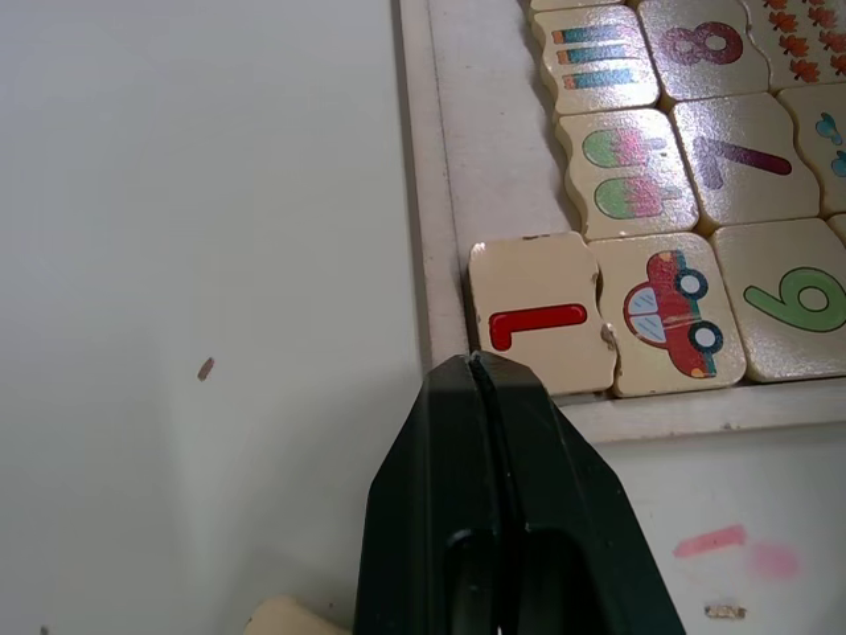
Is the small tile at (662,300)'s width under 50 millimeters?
Yes
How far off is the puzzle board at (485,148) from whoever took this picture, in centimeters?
~13.2 centimeters
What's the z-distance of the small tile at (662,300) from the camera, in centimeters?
~11.3 centimeters
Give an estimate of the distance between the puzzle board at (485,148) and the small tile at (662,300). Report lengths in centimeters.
~5.7 centimeters
